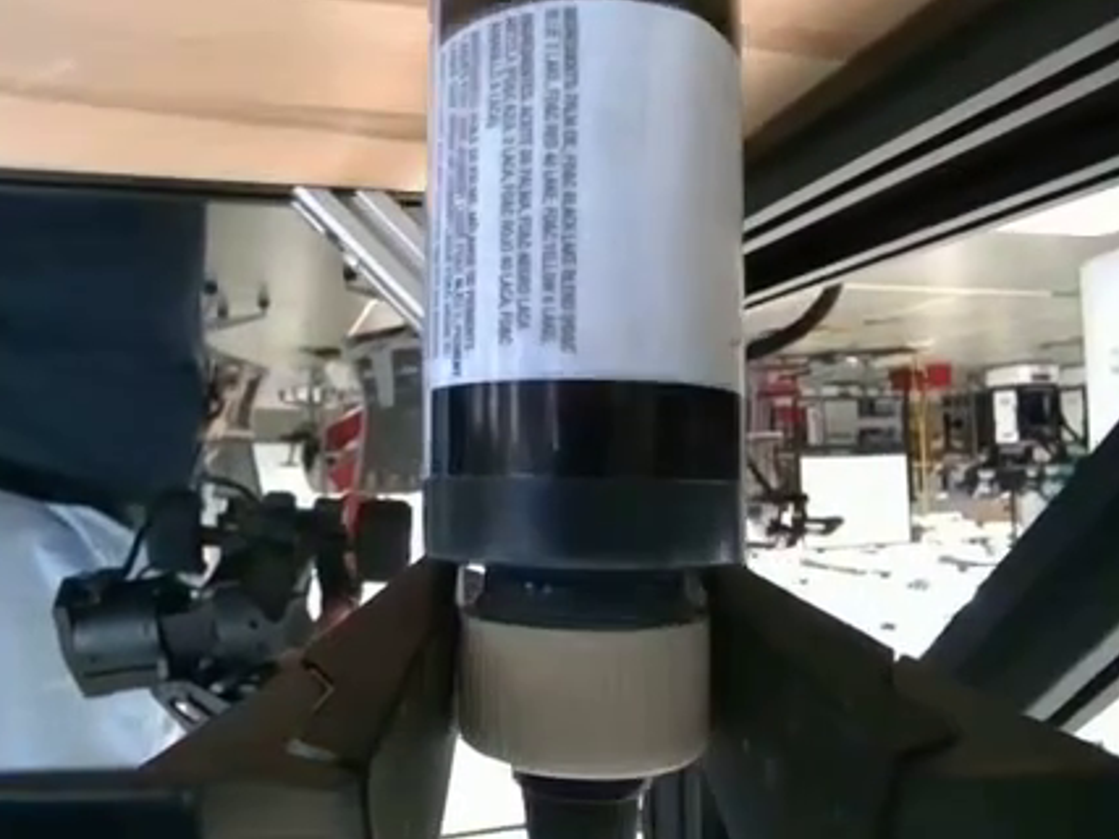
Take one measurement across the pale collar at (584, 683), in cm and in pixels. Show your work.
True size ≈ 1.5 cm
Endpoints: (584, 630), (584, 777)
Apparent size = 777 - 630 = 147 px
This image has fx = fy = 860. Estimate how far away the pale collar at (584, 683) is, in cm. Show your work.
Distance = focal length · true size / apparent size = 860 · 1.5 / 147 = 8.8 cm
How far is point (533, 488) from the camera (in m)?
0.084
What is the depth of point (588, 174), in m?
0.084
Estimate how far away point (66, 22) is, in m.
0.150
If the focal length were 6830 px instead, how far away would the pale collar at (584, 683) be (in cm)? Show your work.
Distance = focal length · true size / apparent size = 6830 · 1.5 / 147 = 69.7 cm
